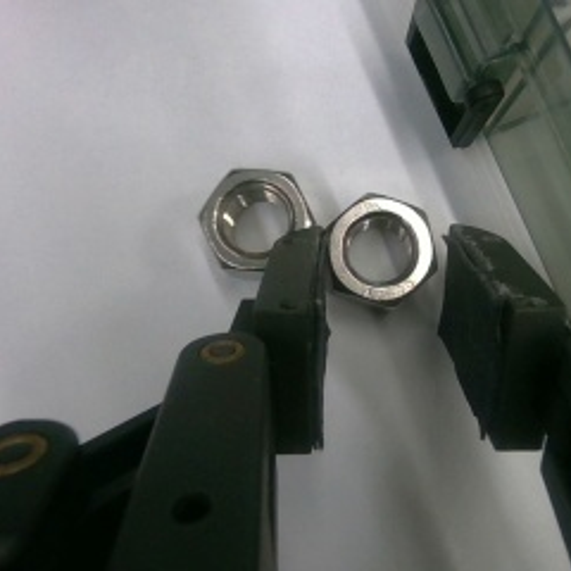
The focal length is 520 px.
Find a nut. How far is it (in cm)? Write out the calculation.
Position in the image: (377, 210)
Edges: (381, 196), (381, 305)
Span in the image = 305 - 196 = 109 px
True span: about 2.0 cm
Distance = focal length * true span / span in the image = 520 * 2.0 / 109 = 9.5 cm
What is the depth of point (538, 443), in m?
0.07
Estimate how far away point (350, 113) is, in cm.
11.6
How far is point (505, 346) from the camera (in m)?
0.07
